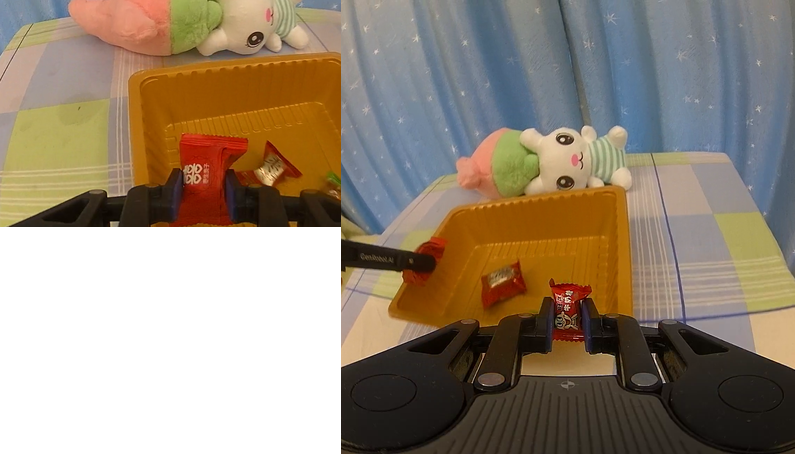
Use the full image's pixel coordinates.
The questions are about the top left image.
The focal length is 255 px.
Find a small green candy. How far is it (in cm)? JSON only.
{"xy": [334, 183], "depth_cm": 24.2}
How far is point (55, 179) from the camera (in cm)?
24.8
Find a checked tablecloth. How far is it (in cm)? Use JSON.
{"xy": [51, 136], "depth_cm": 28.3}
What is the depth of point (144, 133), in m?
0.21
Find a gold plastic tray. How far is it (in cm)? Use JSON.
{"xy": [234, 68], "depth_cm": 27.6}
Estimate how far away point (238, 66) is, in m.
0.28
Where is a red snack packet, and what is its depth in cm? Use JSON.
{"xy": [207, 156], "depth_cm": 15.0}
